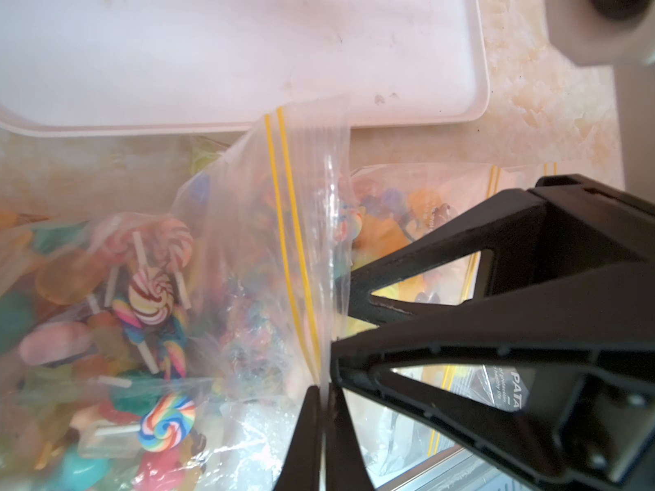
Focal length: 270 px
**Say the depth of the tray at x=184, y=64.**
Looks like 17.0 centimetres.

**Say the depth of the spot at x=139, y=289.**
Looks like 12.4 centimetres.

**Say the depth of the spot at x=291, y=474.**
Looks like 6.1 centimetres.

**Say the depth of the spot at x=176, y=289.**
Looks like 13.5 centimetres.

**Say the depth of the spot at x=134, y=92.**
Looks like 15.8 centimetres.

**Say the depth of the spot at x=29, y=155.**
Looks like 14.0 centimetres.

